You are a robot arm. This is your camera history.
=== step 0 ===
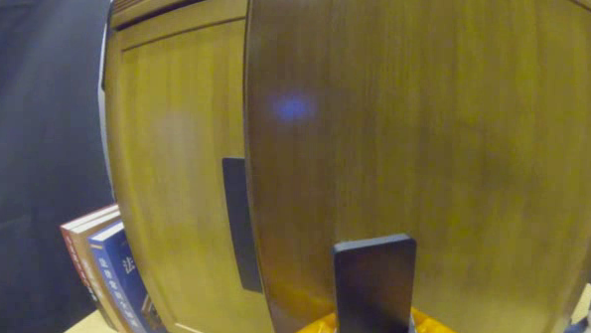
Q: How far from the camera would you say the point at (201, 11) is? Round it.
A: 11 inches.
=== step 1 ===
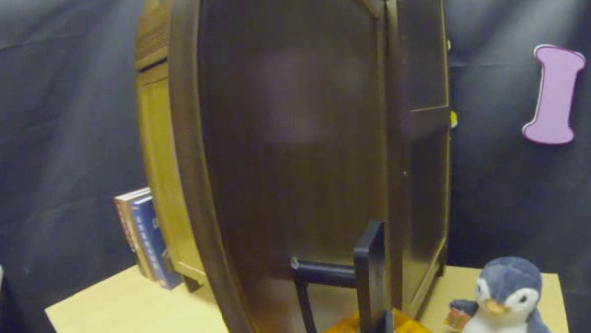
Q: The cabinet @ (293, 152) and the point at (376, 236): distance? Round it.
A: 3 inches.
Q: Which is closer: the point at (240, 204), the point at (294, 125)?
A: The point at (240, 204).
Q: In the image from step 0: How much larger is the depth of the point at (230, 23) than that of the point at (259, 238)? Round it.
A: 6 inches.
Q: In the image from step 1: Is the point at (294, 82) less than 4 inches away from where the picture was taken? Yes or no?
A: No.
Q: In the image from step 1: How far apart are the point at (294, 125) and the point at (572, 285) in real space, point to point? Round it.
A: 40 inches.
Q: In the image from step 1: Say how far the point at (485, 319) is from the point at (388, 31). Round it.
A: 18 inches.
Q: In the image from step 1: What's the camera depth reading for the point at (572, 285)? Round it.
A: 24 inches.
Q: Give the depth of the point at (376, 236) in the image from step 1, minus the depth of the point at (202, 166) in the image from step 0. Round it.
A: -8 inches.
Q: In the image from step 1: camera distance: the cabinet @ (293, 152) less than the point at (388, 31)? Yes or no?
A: Yes.
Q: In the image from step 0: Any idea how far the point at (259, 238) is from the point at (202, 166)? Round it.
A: 8 inches.
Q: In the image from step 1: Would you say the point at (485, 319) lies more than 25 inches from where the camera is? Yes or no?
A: No.
